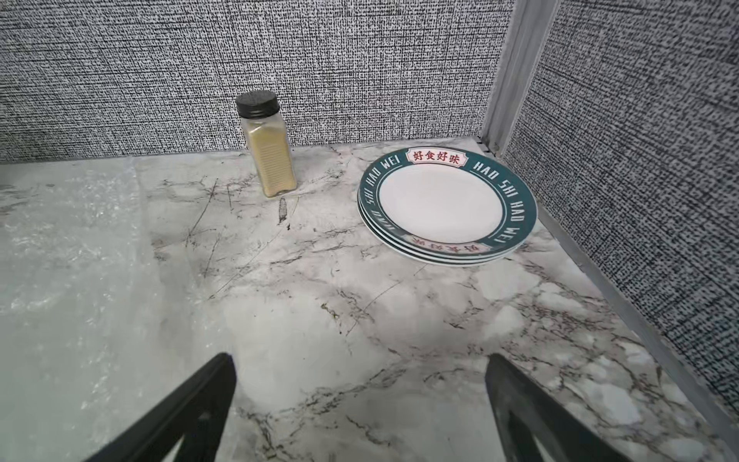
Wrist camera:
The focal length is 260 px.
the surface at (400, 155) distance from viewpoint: 13 inches
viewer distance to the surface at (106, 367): 8 inches
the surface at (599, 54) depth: 11 inches
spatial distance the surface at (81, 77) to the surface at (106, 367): 17 inches
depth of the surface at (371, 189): 12 inches
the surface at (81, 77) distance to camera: 15 inches
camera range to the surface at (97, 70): 15 inches
